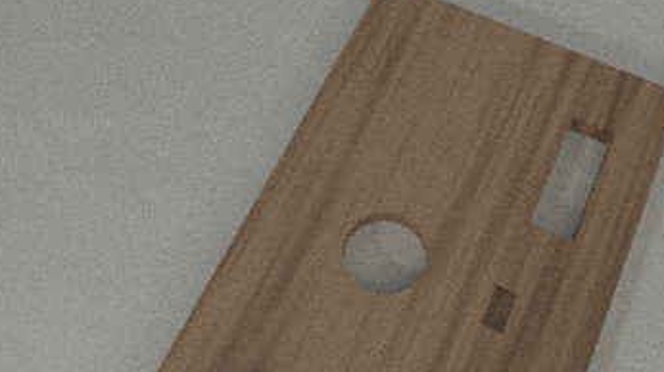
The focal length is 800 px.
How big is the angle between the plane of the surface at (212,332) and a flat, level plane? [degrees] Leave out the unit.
0
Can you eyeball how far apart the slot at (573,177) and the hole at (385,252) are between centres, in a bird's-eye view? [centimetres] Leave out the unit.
6.8
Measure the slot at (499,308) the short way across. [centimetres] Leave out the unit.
0.7
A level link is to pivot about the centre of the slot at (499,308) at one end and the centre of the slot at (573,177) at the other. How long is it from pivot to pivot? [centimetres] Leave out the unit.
5.2
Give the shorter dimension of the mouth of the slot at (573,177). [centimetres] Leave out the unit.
1.5
